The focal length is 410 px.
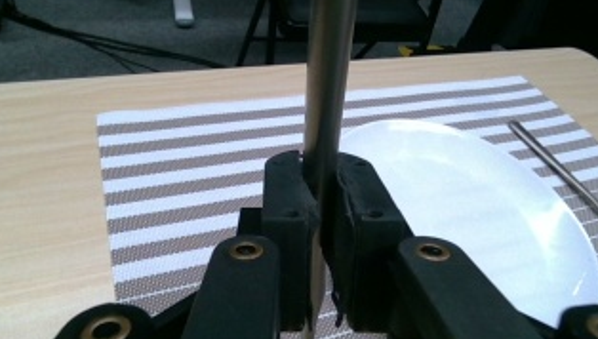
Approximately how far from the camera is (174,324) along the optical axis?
0.07 m

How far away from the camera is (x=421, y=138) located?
352 millimetres

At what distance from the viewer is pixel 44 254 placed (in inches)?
9.42

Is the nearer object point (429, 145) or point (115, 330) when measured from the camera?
point (115, 330)

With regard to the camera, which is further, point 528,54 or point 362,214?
point 528,54

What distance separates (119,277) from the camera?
238 mm

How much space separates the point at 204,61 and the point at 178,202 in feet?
4.32

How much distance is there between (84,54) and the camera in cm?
141.4

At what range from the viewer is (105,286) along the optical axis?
23.3cm

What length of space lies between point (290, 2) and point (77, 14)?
1064 mm

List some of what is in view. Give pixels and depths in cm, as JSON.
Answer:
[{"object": "plate", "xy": [467, 204], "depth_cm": 32.0}, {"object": "knife", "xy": [330, 54], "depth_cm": 7.8}, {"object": "striped mat", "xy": [183, 159], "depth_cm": 30.8}]

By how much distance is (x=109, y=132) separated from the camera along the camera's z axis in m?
0.31

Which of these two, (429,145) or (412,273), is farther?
(429,145)

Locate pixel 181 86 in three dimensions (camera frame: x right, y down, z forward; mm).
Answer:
(-105, -74, 365)

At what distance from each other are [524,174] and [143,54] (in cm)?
142.2

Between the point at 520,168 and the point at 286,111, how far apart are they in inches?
7.82

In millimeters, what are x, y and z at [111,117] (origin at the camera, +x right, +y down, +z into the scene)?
(-150, -42, 324)

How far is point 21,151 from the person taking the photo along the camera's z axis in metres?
0.29
